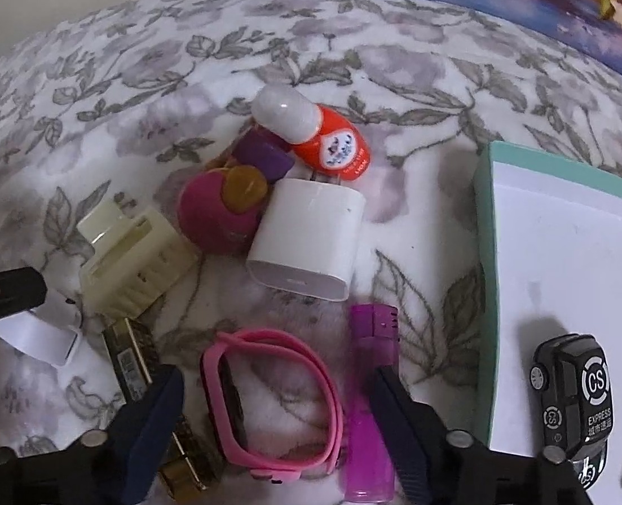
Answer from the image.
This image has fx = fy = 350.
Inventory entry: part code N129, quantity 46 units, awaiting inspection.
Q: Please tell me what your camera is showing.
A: Your gripper is above a floral cloth with a pink wristband, a purple lighter, a white charger, a small red bottle and other small items, next to a teal-rimmed white tray with a black toy car in it.
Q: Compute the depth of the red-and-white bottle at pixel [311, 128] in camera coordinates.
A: 0.128 metres.
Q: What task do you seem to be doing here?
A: Sorting small items into a tray
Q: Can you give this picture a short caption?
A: A gripper hovers over assorted small items on a floral cloth, beside a tray holding a toy car.
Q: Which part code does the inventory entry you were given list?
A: The entry lists part code N129.
